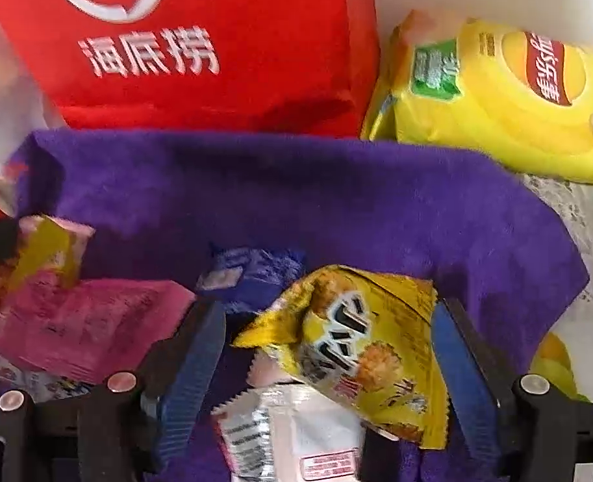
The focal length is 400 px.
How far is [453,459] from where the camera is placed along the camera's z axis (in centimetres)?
12.4

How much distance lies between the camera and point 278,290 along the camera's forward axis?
174 millimetres

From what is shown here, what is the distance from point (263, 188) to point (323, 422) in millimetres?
133

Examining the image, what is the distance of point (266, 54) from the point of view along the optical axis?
0.167 meters

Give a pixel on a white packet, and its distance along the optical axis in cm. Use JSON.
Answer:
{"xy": [301, 462], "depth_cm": 13.5}

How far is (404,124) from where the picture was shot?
0.654ft

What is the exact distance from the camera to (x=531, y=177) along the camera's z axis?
0.667 feet

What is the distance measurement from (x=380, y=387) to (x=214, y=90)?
16.1 cm

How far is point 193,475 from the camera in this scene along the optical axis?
0.159 m

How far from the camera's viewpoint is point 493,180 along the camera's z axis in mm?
172

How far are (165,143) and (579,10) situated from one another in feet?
1.015

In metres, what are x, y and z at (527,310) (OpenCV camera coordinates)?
(0.098, 0.032, 0.150)

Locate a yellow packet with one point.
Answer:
(360, 345)

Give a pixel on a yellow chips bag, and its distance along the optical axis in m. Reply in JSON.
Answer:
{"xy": [516, 97], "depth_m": 0.187}

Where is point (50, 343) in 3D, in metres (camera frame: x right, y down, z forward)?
(-0.105, 0.046, 0.144)

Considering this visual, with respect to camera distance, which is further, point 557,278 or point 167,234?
point 167,234

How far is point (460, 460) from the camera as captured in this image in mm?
121

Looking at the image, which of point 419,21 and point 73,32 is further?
point 419,21

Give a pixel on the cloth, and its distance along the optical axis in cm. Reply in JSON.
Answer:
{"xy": [321, 188], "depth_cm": 21.4}

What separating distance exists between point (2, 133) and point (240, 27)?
24.2cm

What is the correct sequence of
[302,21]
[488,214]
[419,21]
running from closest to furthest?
[302,21] → [488,214] → [419,21]
